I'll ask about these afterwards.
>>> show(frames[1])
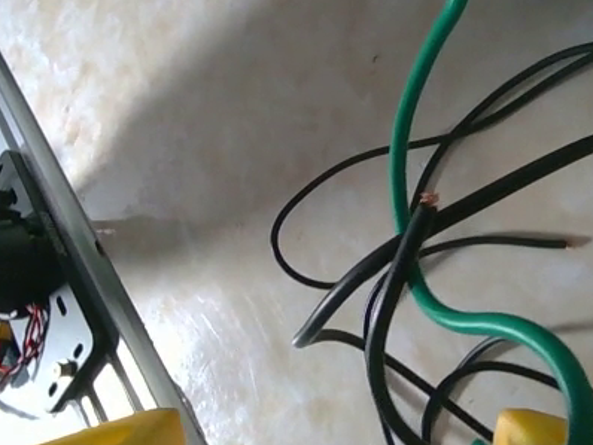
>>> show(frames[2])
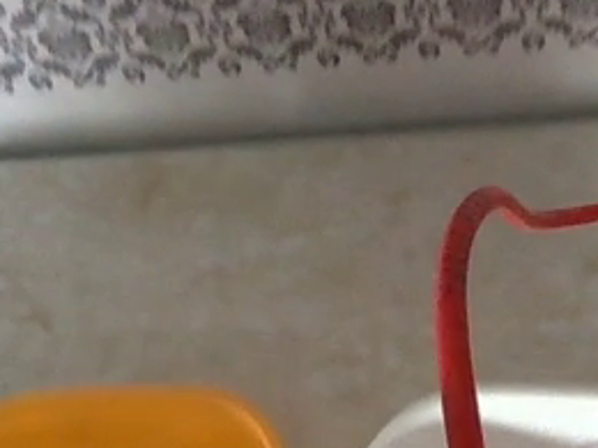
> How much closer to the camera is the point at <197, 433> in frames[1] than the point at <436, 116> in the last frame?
241 millimeters
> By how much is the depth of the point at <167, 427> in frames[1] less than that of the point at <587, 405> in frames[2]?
260 millimeters
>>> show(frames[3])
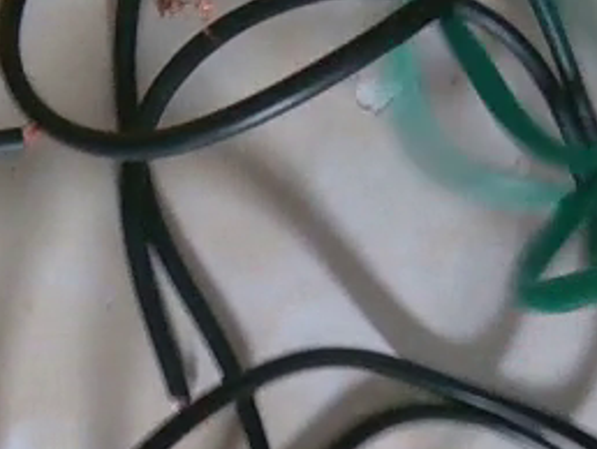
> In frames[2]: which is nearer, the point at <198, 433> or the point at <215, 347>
The point at <198, 433>
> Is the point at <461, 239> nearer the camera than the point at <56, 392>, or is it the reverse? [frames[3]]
The point at <56, 392>
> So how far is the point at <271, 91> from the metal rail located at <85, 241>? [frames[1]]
170 millimeters
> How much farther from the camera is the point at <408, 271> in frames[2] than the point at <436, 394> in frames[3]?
334 millimeters
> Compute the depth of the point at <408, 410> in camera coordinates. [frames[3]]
142 millimeters
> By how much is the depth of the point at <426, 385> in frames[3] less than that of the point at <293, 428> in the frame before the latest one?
300 millimeters
